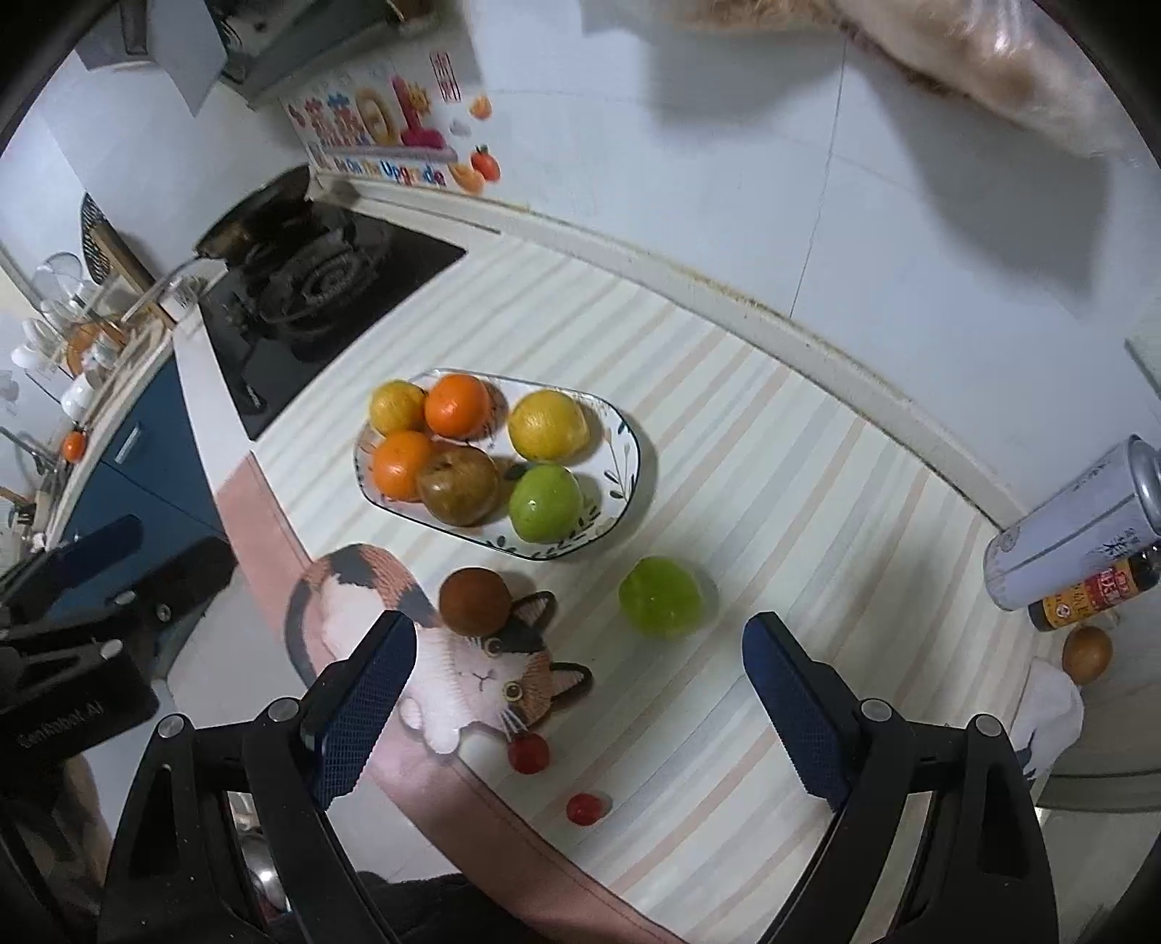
Query: If a robot mixed up left and right and fetched what it thought was the left one of the round green fruit @ (x=660, y=596) and the round brown fruit @ (x=476, y=600) in this image, which would it bring, the round brown fruit @ (x=476, y=600) or the round green fruit @ (x=660, y=596)?
[A] the round brown fruit [B] the round green fruit
Result: [B] the round green fruit
Query: Which direction, left or right, must x grow across the image so that the round green fruit @ (x=660, y=596) gets a larger x than the round brown fruit @ (x=476, y=600)?
[A] right [B] left
Result: [A] right
